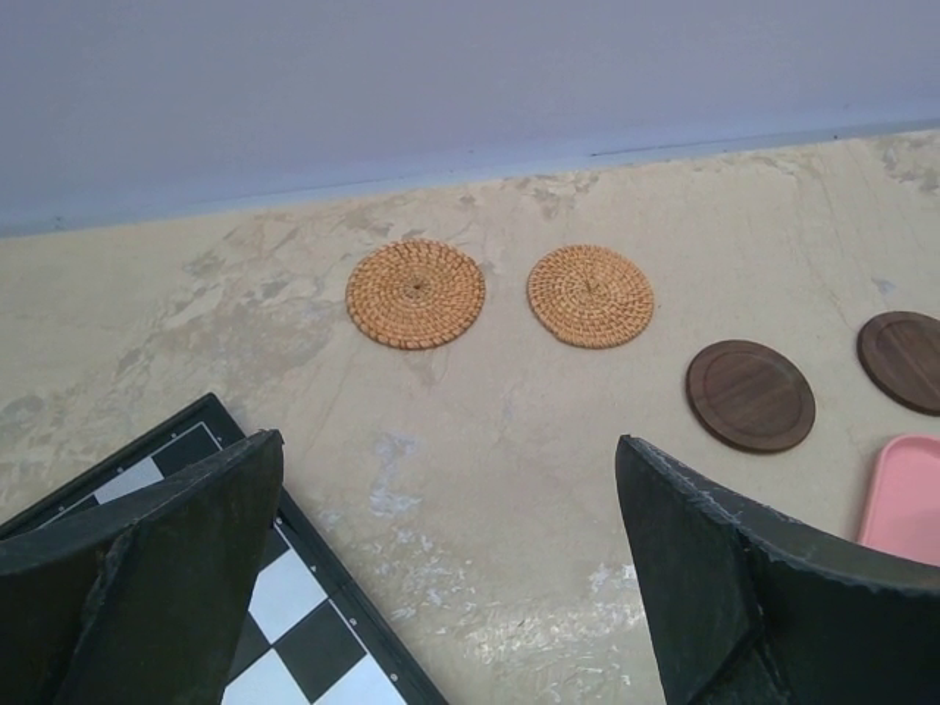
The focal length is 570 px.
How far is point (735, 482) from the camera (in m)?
0.373
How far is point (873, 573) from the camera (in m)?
0.066
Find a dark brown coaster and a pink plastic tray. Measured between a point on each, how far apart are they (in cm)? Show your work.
Dark brown coaster: at (749, 395), depth ~ 40.1 cm
Pink plastic tray: at (902, 513), depth ~ 36.1 cm
Difference across the image ~ 10.8 cm
Depth difference = 40.1 - 36.1 = 4.0 cm
Distance = sqrt(difference across the image**2 + depth difference**2) = sqrt(10.8**2 + 4.0**2) = 11.5 cm
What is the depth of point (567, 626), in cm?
32.5
